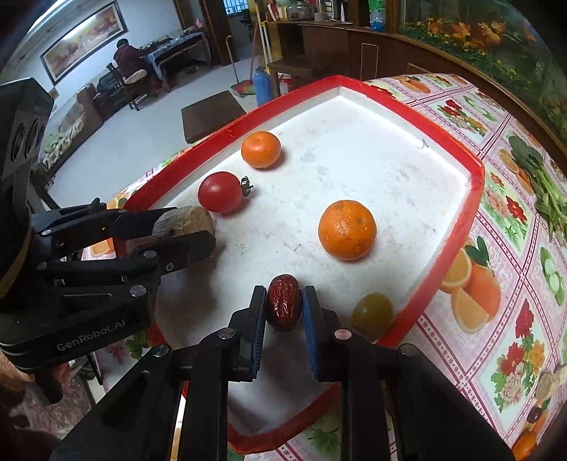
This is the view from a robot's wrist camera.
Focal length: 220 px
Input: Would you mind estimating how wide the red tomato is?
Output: Roughly 3 centimetres
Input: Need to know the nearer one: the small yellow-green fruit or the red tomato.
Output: The small yellow-green fruit
